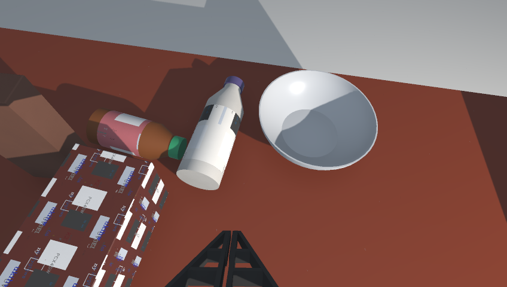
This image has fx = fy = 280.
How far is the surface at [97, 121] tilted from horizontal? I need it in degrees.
15
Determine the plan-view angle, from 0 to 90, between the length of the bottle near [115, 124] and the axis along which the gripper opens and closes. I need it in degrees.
14
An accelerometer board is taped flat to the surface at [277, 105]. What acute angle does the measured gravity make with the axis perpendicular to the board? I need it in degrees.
43
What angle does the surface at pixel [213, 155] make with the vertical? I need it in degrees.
63
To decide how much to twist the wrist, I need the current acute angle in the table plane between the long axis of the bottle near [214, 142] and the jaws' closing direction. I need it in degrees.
77
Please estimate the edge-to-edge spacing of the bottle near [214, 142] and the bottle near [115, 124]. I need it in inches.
0.3
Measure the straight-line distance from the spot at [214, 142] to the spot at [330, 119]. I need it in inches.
7.6
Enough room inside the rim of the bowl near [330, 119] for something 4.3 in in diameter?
yes
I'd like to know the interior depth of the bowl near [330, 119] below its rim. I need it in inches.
1.8
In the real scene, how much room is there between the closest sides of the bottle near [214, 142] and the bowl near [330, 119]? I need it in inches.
1.0
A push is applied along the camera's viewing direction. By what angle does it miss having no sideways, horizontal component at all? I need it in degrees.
30
